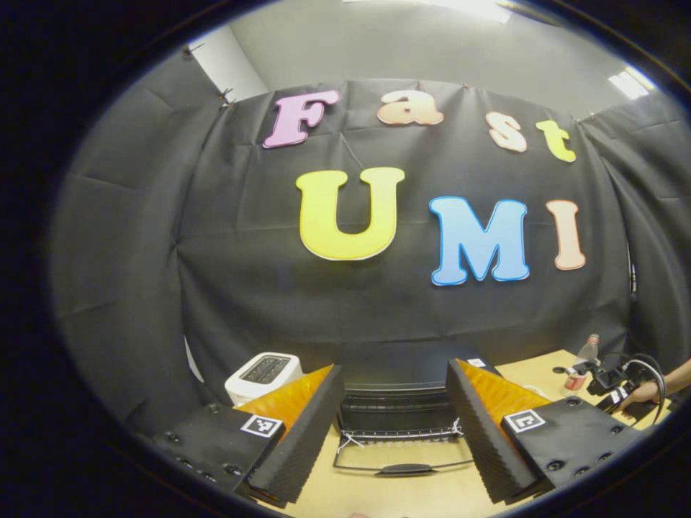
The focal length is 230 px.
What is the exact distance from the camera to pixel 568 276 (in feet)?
1.770

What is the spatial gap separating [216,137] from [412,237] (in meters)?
0.980

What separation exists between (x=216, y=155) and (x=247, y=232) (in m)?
0.445

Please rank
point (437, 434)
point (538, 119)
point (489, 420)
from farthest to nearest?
point (538, 119) > point (437, 434) > point (489, 420)

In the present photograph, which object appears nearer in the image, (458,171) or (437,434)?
(437,434)

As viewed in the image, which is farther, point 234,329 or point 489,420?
point 234,329

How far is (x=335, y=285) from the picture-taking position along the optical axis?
0.678 m

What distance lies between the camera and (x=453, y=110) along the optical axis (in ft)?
2.151

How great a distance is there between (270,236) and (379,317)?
448 mm

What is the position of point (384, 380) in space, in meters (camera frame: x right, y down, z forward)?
(0.061, 0.255, 0.368)

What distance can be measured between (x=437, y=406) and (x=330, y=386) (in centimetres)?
48.4

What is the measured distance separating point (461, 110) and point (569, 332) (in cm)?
112.6

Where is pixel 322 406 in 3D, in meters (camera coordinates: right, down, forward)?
(-0.016, 0.088, 0.099)

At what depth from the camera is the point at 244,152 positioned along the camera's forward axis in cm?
76.6

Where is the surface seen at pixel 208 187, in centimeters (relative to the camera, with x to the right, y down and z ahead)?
(-55.2, -31.1, 74.6)

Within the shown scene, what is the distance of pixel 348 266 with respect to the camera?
673mm

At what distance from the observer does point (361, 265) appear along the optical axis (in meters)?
0.669

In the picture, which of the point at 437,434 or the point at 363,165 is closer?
the point at 437,434

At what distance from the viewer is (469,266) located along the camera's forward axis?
630mm

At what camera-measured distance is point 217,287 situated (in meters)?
0.736

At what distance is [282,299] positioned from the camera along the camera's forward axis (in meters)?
0.705

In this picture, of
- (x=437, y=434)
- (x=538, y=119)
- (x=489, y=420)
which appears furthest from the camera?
(x=538, y=119)

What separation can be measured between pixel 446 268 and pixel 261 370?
1.964 feet
